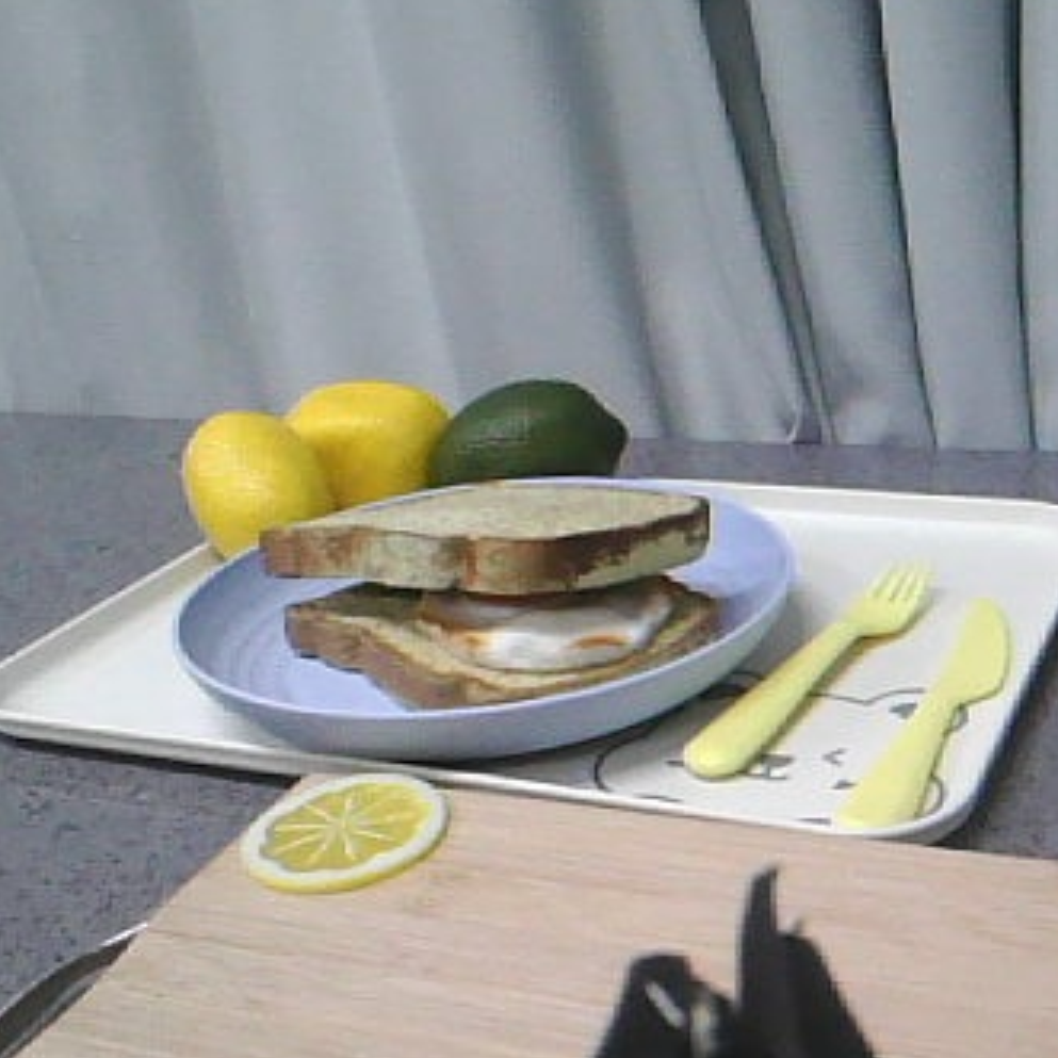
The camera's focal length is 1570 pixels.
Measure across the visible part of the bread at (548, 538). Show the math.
Actual span ≈ 16.2 cm
Edges: (263, 538), (707, 538)
Span in the image = 707 − 263 = 444 px
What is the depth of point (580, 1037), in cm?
36.8
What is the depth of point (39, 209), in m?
0.897
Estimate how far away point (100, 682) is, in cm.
59.8
